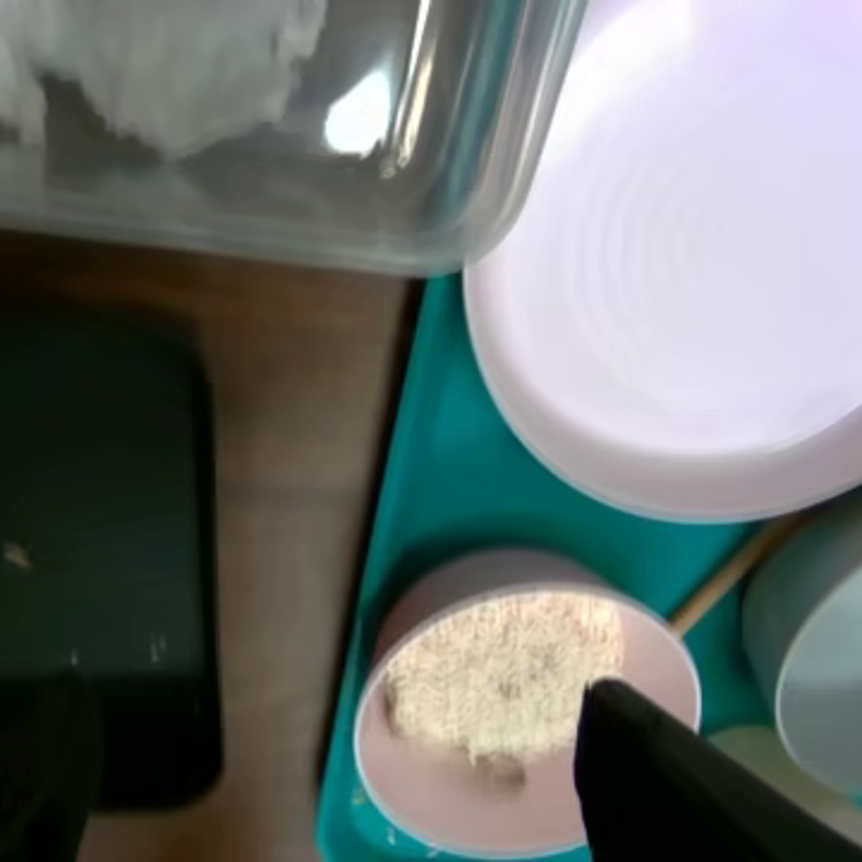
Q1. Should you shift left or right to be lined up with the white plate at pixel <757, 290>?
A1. right

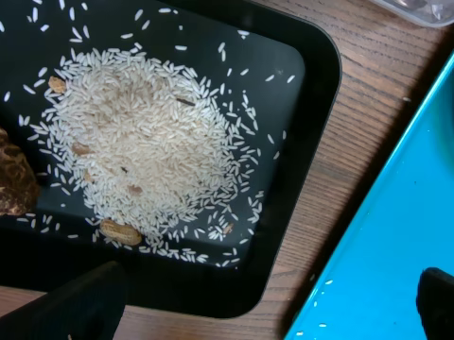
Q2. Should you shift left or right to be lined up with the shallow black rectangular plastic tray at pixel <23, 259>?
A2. left

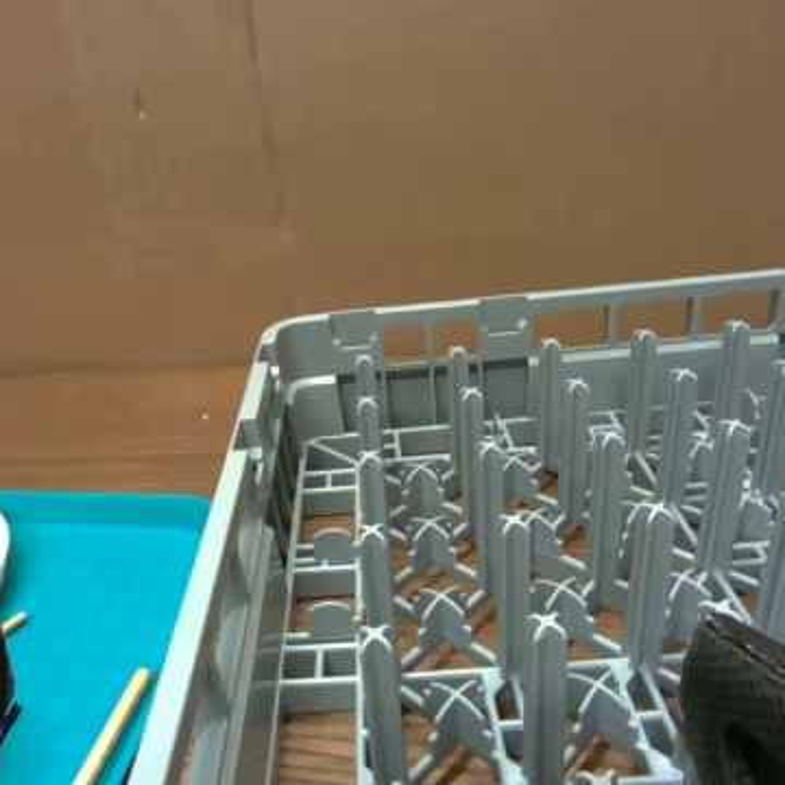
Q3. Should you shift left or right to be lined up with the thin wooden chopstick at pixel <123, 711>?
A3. left

